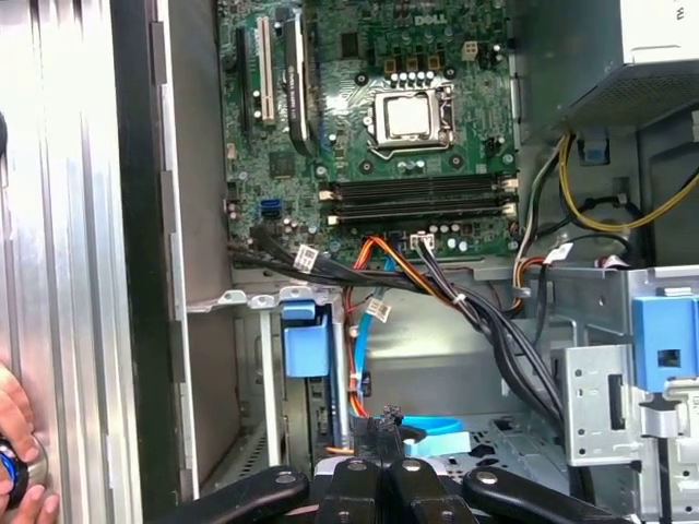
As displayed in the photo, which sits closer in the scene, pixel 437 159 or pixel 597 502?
pixel 597 502

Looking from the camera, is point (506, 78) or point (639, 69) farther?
point (506, 78)

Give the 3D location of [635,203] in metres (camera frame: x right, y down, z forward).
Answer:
(0.245, -0.055, 0.368)

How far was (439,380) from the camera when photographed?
1.260 ft

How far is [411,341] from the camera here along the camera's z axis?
385 millimetres

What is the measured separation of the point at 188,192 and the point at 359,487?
0.802ft

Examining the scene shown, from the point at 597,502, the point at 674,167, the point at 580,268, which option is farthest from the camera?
the point at 674,167

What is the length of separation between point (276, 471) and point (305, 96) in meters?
0.256

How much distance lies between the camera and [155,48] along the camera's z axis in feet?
0.708

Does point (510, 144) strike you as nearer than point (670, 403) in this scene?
No

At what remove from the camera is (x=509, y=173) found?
1.167ft

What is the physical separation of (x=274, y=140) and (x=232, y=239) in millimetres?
92

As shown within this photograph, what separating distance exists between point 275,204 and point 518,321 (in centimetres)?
21.4

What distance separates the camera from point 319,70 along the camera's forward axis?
35.7 centimetres

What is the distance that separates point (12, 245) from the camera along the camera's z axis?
0.395 m

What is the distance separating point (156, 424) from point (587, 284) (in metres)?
0.253

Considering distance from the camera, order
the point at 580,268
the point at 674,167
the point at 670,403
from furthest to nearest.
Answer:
1. the point at 674,167
2. the point at 580,268
3. the point at 670,403

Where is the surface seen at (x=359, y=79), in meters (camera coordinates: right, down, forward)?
(0.009, -0.160, 0.366)

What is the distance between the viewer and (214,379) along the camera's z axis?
319 millimetres

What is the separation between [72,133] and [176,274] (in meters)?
0.271

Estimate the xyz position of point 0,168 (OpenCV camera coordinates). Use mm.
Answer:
(-324, -91, 397)

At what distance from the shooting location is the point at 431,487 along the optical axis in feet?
0.330

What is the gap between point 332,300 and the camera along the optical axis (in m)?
0.251
